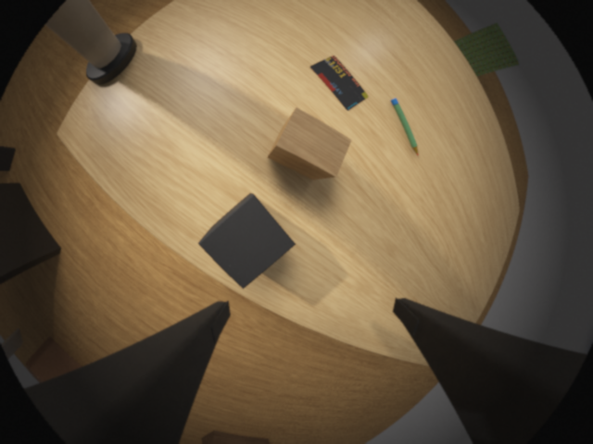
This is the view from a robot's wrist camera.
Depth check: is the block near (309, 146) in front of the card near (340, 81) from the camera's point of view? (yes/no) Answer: yes
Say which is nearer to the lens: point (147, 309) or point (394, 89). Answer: point (394, 89)
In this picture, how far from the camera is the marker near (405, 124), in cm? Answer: about 26.2 centimeters
